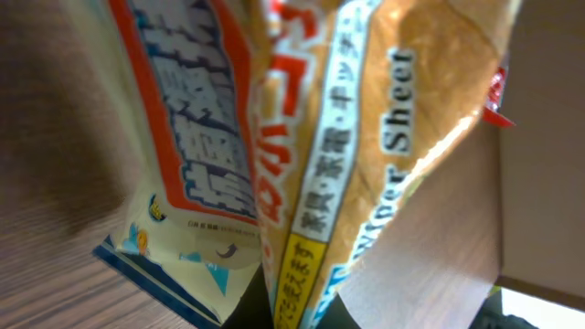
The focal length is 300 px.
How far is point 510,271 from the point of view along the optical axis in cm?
66.5

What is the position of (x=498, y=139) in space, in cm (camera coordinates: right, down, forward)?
(40.5, -4.6, 57.0)

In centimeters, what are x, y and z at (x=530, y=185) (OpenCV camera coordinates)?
(46.7, 4.4, 56.9)

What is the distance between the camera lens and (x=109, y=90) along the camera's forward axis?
15.7 cm

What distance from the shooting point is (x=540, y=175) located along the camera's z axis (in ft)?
1.809

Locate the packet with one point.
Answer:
[302, 137]

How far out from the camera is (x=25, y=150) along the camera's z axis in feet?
0.447

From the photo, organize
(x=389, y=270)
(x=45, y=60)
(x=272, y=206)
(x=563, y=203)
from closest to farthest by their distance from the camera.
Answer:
(x=272, y=206) < (x=45, y=60) < (x=389, y=270) < (x=563, y=203)

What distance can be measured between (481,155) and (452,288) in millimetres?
228

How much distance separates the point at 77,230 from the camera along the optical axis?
0.150m

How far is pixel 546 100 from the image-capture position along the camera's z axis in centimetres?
49.9

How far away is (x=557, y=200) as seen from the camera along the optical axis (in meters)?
0.550

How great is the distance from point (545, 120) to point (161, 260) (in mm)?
639

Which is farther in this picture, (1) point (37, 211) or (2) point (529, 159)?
(2) point (529, 159)

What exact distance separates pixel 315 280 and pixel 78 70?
15.9 centimetres

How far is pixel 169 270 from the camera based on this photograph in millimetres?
143

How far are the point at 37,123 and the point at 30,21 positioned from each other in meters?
0.047

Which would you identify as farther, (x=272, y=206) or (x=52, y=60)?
(x=52, y=60)
